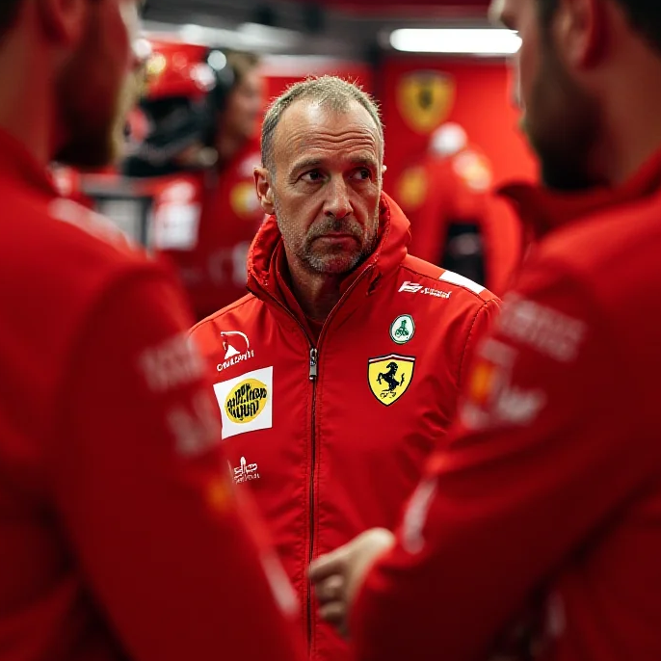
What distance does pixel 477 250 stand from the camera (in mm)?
8995

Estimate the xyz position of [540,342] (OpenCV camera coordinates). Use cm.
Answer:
(22, 1, 116)

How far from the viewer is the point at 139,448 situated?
1112mm

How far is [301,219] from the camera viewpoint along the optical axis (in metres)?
2.54

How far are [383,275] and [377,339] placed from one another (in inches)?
6.0

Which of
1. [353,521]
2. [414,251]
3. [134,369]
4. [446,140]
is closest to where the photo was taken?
[134,369]

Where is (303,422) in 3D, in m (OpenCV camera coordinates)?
(-0.06, 0.19, 2.27)

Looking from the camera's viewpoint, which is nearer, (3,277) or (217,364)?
(3,277)

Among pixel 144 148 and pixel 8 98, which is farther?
pixel 144 148

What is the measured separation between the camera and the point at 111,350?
3.61ft

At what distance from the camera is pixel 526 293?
3.92 ft

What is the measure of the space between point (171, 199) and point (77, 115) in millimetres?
4621

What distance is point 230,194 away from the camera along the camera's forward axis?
562 cm

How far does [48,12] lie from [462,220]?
7.93m

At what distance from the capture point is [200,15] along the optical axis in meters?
7.65

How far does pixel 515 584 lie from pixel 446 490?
12 centimetres

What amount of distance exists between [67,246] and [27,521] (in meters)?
0.29

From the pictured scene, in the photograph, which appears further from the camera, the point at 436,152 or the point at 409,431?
the point at 436,152

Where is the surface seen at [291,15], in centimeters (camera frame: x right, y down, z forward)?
(-30, -246, 871)

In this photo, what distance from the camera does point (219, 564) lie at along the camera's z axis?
1.14 m

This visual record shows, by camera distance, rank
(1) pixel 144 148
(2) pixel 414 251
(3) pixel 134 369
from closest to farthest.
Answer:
1. (3) pixel 134 369
2. (1) pixel 144 148
3. (2) pixel 414 251

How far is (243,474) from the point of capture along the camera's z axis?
2.29m

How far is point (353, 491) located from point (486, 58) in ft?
31.7
